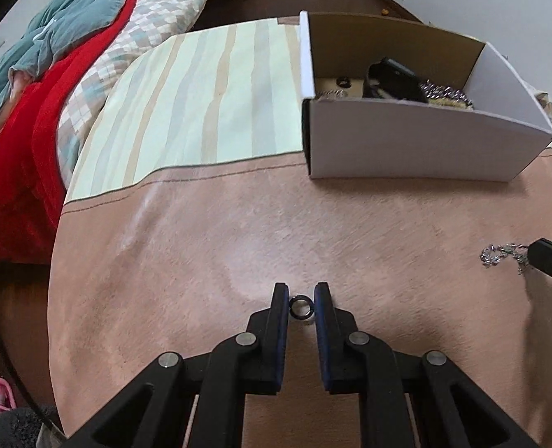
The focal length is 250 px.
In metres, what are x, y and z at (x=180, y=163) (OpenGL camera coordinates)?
(-0.077, 0.047, -0.188)

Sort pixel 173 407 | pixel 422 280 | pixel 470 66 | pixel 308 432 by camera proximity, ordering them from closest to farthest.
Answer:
pixel 173 407
pixel 308 432
pixel 422 280
pixel 470 66

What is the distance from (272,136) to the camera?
186 millimetres

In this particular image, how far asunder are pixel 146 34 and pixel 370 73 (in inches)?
16.78

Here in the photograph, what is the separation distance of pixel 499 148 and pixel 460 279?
93 millimetres

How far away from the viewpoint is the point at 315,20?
0.501ft

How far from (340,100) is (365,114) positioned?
15 mm

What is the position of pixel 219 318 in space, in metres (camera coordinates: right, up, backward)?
(-0.035, -0.056, -0.142)

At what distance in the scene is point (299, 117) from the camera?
191mm

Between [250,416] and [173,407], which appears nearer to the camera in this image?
[173,407]

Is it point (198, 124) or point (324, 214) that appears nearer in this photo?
point (324, 214)

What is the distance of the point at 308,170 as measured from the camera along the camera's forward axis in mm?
161

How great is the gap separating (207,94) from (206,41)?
0.450 ft

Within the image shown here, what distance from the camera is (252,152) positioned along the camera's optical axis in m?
0.183

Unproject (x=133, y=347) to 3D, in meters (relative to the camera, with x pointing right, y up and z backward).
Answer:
(-0.100, -0.084, -0.139)

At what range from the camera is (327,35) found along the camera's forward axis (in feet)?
0.541

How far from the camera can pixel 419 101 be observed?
0.171 m

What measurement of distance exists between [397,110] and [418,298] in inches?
4.24

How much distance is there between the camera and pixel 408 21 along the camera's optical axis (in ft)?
0.451

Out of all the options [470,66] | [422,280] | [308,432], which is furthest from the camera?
[470,66]

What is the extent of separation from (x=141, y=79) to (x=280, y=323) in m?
0.332

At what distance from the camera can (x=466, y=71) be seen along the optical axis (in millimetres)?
163

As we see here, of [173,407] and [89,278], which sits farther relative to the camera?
[89,278]
